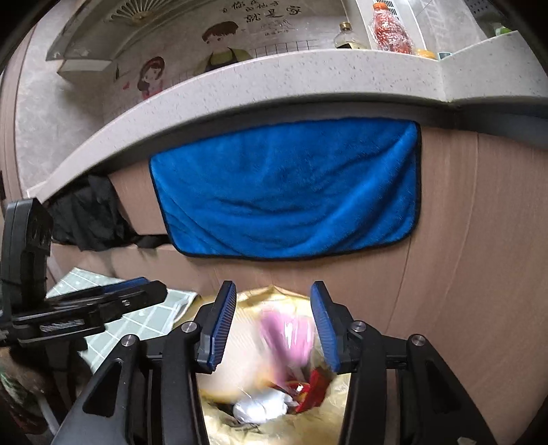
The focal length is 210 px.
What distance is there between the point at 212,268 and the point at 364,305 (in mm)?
255

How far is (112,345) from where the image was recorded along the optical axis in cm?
24.5

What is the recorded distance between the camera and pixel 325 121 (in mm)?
199

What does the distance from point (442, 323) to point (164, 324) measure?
42.5 cm

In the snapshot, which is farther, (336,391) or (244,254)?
(244,254)

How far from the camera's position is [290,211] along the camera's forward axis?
9.91 inches

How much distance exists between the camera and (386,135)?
7.42 inches

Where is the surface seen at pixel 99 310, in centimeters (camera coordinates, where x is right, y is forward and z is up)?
(-11.1, 9.4, -5.1)

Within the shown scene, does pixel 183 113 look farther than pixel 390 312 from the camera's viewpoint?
No

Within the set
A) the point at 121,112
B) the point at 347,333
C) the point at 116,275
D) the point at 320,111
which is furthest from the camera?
the point at 121,112

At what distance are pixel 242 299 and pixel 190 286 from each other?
12.7 cm

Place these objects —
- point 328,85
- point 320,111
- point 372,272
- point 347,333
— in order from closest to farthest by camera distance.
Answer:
point 347,333
point 328,85
point 320,111
point 372,272

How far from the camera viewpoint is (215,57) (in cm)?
62.9

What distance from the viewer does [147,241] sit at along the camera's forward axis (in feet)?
1.123

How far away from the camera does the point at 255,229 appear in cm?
26.9

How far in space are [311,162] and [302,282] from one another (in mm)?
174

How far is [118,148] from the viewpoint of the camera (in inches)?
9.67

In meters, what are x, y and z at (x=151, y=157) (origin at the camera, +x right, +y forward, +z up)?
(-0.178, 0.259, 0.109)

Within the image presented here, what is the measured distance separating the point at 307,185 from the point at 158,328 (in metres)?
0.316

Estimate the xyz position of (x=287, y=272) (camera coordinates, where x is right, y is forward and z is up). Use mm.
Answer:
(22, 303, -60)

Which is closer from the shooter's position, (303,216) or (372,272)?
(303,216)

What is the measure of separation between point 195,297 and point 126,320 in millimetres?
151

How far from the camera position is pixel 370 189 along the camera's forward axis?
21.7 cm
